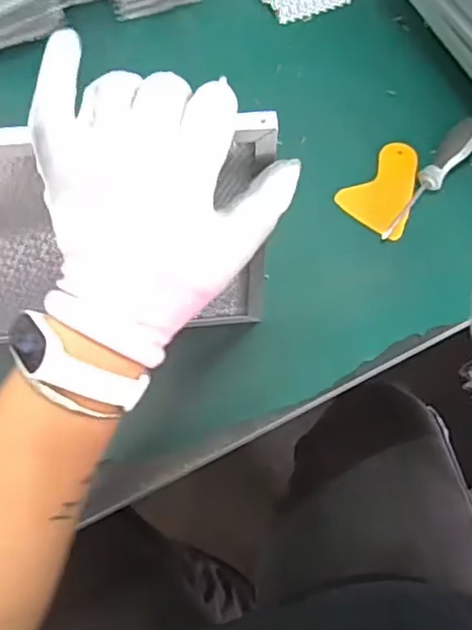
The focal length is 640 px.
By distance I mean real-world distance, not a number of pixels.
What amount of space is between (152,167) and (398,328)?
309mm

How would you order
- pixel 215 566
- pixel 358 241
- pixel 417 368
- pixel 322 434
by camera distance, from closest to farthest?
1. pixel 358 241
2. pixel 322 434
3. pixel 215 566
4. pixel 417 368

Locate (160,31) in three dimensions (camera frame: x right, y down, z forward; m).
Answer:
(-0.081, -0.306, 0.690)

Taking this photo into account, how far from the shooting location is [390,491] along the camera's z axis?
2.177ft

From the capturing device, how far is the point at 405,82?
0.647 metres

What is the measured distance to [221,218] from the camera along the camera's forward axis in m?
0.332

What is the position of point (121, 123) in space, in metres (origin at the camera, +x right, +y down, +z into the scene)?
(-0.055, -0.092, 0.307)

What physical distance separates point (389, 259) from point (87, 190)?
0.341 meters

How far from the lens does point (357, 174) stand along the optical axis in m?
0.614

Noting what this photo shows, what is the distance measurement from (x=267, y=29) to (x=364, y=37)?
104 millimetres

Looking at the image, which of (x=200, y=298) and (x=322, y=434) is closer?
(x=200, y=298)

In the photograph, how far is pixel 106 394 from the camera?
33.4 centimetres

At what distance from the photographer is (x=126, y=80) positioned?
1.008 feet

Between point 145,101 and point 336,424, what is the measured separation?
0.546 m

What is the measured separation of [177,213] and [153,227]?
0.046ft

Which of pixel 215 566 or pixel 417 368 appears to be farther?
pixel 417 368

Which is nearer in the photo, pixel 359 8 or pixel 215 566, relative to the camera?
pixel 359 8

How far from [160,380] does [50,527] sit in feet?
0.733

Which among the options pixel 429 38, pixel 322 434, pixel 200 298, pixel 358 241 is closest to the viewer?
pixel 200 298

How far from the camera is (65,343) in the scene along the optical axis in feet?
1.055

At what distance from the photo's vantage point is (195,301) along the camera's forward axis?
0.341 metres

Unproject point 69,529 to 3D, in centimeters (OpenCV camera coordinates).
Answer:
(-9.0, 11.6, 35.2)

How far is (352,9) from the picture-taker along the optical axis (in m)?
0.685
